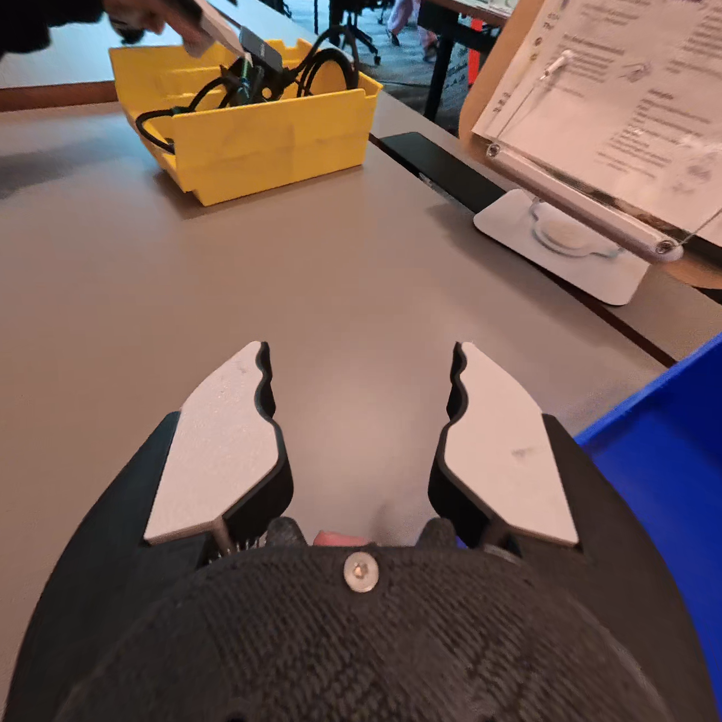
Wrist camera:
Seen from the camera, point [344, 519] lies at a depth of 219 mm.
The depth of point [373, 308] is 333 mm.
Comparing point [540, 449] and point [290, 13], the smaller distance from the camera belongs to point [540, 449].
Taking depth into account, point [290, 13] and point [411, 455] are 5058 mm apart.
From the look of it, point [411, 455] is 249 mm from the camera.
The distance from the camera to point [526, 609] is 46 mm.
The distance from the camera to point [36, 0] is 282 mm.
